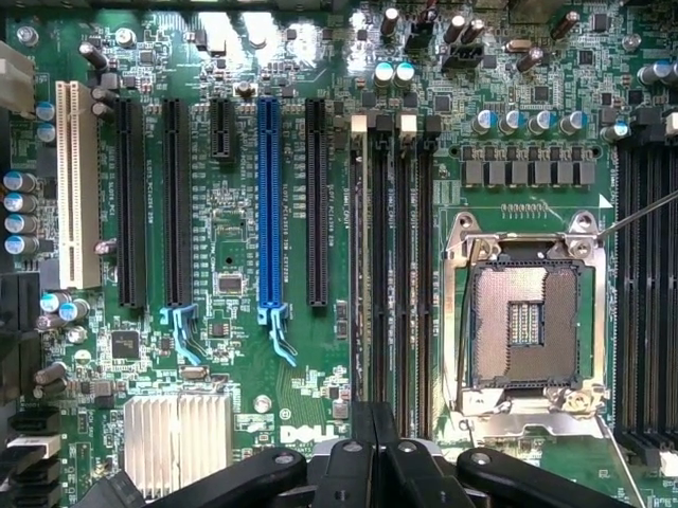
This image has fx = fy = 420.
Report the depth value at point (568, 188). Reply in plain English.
Point (568, 188) lies at roughly 19.2 cm from the camera.
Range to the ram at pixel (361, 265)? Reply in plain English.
The camera is separated from the ram at pixel (361, 265) by 18.8 cm.
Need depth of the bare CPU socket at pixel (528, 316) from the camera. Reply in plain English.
From the lens, the bare CPU socket at pixel (528, 316) is about 19.2 cm away.
